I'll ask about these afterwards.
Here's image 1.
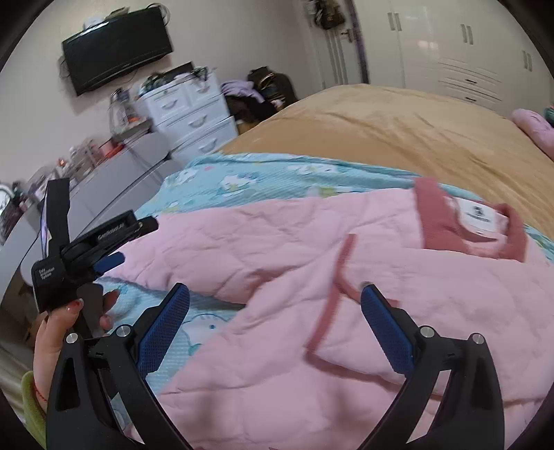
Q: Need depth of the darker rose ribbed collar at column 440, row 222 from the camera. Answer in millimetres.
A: ~235 millimetres
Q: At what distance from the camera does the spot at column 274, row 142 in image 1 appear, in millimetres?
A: ~615 millimetres
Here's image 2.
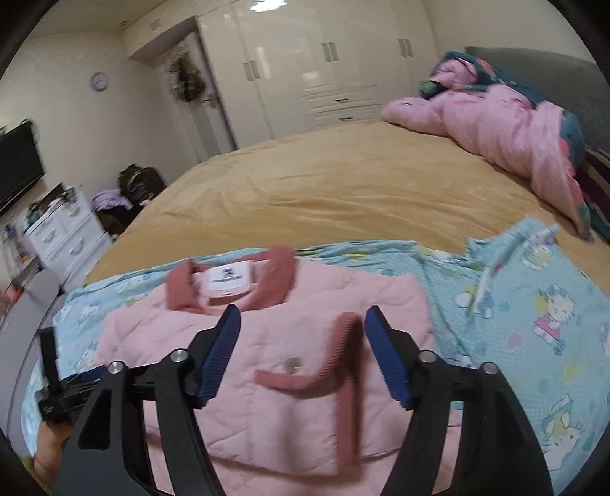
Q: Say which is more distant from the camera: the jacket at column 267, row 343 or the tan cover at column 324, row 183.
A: The tan cover
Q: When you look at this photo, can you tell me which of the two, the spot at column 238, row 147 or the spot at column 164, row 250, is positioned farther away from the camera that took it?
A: The spot at column 238, row 147
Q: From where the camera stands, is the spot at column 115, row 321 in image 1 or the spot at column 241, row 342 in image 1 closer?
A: The spot at column 241, row 342 in image 1
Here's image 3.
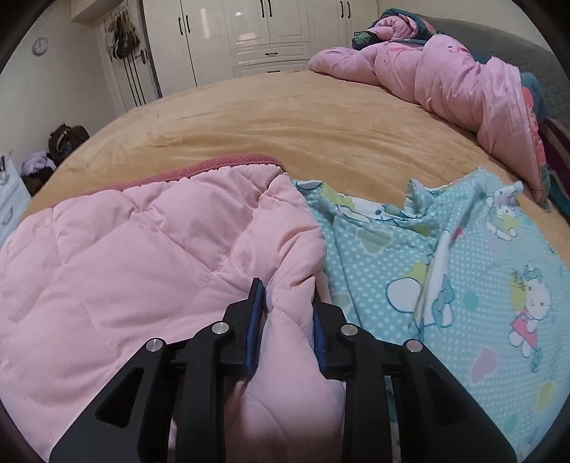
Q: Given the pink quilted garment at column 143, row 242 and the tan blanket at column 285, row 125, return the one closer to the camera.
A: The pink quilted garment
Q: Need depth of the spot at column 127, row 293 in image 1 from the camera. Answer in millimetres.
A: ~314 millimetres
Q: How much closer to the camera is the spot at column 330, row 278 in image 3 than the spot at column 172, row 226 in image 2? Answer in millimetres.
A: 553 millimetres
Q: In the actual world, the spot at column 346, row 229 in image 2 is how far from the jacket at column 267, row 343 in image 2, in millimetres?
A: ~299 millimetres
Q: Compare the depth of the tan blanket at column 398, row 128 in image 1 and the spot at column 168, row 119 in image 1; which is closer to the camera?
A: The tan blanket at column 398, row 128 in image 1
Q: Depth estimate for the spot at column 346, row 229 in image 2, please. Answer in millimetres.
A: ~457 millimetres
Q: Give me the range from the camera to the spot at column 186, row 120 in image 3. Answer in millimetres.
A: ~504 millimetres
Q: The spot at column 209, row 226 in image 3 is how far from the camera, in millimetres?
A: ~134 millimetres
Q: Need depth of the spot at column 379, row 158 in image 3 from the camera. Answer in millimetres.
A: ~278 millimetres
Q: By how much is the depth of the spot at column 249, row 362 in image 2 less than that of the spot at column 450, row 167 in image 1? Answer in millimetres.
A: 156 millimetres
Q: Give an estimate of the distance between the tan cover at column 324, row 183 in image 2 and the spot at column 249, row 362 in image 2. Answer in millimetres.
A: ~561 millimetres
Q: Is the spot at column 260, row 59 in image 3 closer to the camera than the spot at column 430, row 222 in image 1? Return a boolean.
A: False
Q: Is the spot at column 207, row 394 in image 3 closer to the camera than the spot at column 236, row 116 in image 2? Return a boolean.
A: True
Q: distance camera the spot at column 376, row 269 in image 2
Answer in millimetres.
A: ~346 millimetres
